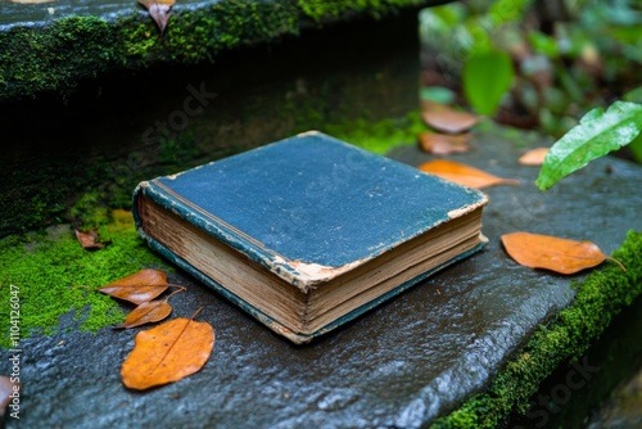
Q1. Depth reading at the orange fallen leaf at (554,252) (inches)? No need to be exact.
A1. 23 inches.

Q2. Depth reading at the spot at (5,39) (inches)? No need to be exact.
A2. 21 inches.

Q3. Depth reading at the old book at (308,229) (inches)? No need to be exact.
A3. 21 inches.

